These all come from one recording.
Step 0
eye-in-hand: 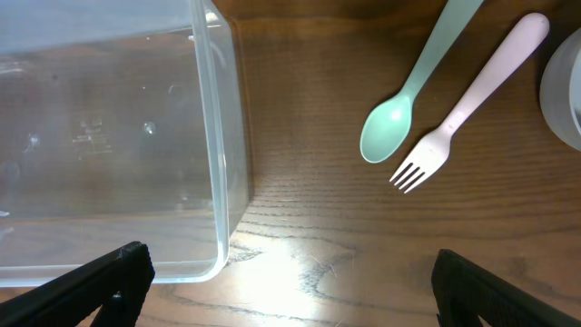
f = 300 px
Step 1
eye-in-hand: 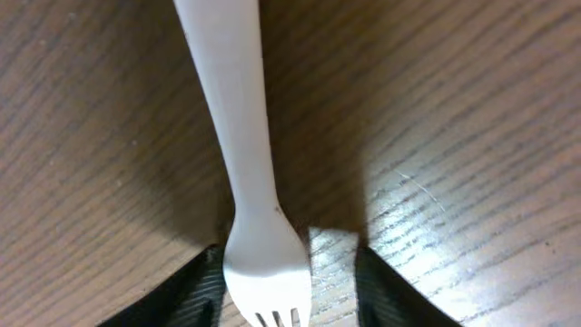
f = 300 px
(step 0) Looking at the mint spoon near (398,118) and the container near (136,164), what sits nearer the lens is the mint spoon.
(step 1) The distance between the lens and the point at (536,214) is 8.5 centimeters.
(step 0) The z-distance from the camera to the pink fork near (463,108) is 22.7 centimeters.
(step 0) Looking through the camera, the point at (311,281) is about 26.5 centimeters away.
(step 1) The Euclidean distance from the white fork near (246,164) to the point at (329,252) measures 4.0 centimeters.
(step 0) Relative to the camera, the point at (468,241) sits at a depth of 24.3 centimeters.
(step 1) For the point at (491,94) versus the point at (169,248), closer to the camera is the point at (491,94).
